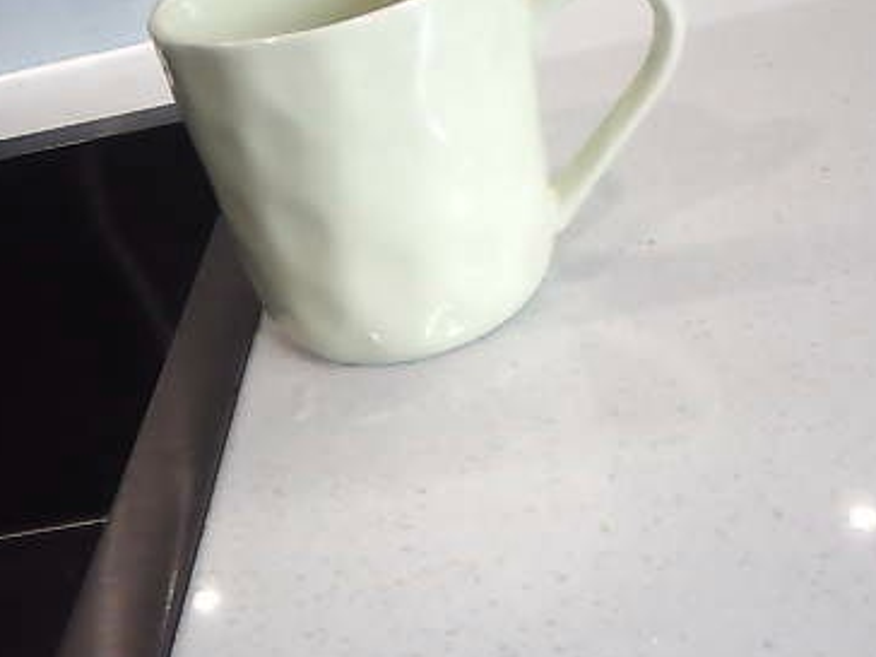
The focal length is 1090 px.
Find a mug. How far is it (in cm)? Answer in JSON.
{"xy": [350, 63], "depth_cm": 23.5}
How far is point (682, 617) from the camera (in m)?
0.199
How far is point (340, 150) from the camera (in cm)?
24.7
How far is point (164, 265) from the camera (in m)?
0.493
